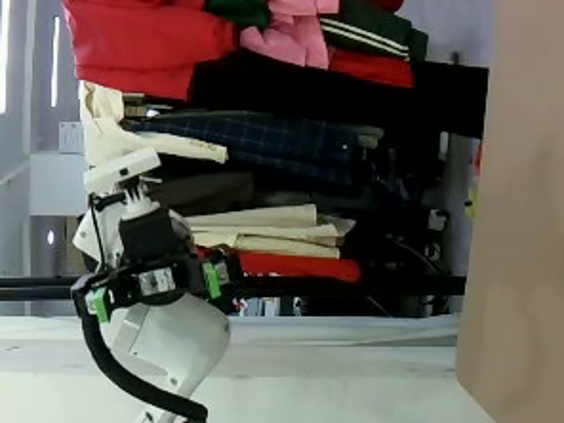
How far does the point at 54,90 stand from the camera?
17.786ft

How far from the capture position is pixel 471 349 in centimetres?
92.6

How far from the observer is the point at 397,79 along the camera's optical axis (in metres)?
1.807

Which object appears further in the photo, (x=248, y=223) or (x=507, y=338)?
(x=248, y=223)

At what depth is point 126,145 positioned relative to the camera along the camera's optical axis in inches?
70.93

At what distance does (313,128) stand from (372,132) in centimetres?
18.7

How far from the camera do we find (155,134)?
1.785m

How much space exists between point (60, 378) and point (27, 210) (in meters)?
3.657

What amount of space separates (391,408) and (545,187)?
4.357ft

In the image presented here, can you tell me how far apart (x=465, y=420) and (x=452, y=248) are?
3.869 feet

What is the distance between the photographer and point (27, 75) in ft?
15.910

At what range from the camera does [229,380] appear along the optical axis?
1839mm

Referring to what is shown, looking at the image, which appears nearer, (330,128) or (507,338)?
(507,338)

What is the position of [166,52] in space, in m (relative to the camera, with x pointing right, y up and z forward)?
(-0.277, 0.394, 1.657)

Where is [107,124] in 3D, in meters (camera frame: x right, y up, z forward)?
(-0.460, 0.237, 1.801)

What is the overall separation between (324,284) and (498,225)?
1262 mm

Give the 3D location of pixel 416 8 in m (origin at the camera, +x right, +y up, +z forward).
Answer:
(0.645, 0.977, 3.190)

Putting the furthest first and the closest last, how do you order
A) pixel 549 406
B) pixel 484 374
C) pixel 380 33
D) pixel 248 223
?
pixel 248 223 > pixel 380 33 > pixel 484 374 > pixel 549 406

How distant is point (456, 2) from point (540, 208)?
222.4 centimetres

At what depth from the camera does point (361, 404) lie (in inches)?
75.94

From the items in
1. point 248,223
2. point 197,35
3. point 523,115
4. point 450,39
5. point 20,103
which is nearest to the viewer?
point 523,115

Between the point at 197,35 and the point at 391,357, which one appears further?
the point at 391,357

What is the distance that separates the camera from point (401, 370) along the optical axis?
1.990 metres
